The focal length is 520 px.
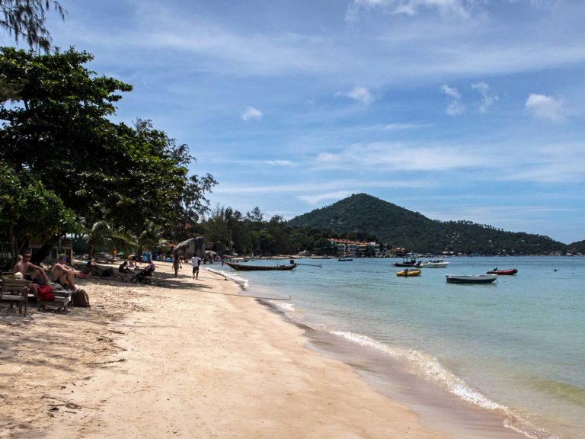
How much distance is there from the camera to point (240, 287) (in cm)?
2994

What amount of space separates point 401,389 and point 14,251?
13.6m

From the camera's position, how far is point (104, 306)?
12.7 m

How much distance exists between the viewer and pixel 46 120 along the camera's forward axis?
20.0 m

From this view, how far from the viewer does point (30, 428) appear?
4.41 meters

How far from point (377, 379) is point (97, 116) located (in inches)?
670

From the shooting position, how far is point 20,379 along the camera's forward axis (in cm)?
564

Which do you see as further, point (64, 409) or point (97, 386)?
point (97, 386)

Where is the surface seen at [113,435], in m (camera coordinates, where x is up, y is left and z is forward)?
(-1.86, 1.53, 4.51)

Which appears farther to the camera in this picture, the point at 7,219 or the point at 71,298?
the point at 7,219

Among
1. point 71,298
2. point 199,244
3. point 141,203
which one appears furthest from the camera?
point 199,244

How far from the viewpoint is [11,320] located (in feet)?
28.9

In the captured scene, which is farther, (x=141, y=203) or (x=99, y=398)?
(x=141, y=203)

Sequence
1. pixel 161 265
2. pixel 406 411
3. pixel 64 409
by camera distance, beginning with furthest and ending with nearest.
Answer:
pixel 161 265 > pixel 406 411 > pixel 64 409

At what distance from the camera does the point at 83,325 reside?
9.48m

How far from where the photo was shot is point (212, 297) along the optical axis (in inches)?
802

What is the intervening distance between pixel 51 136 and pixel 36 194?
5819 millimetres

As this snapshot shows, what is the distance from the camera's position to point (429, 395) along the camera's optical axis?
26.4ft

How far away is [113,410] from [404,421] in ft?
11.3

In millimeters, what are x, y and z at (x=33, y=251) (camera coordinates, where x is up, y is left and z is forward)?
(-1696, 13515, 27600)

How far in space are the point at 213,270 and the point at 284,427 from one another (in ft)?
164

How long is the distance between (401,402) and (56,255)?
28688 mm

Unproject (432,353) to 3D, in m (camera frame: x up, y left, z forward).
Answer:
(-3.04, -3.18, 11.66)
